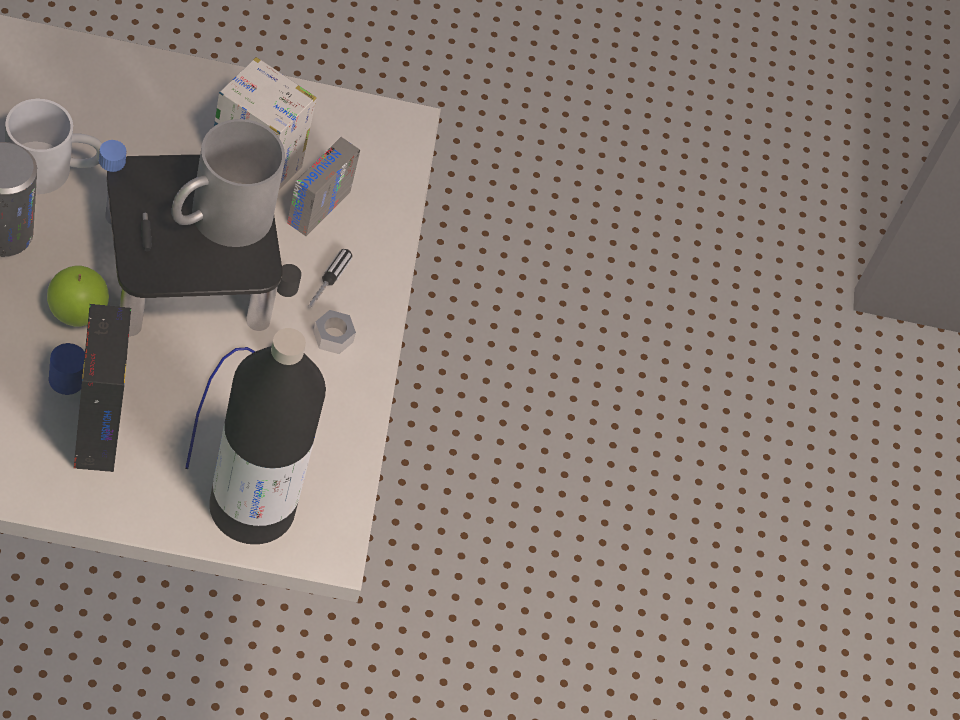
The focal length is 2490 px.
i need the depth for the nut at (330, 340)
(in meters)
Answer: about 2.63 m
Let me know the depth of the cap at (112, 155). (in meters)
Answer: about 2.60 m
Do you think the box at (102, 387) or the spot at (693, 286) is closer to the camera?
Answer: the box at (102, 387)
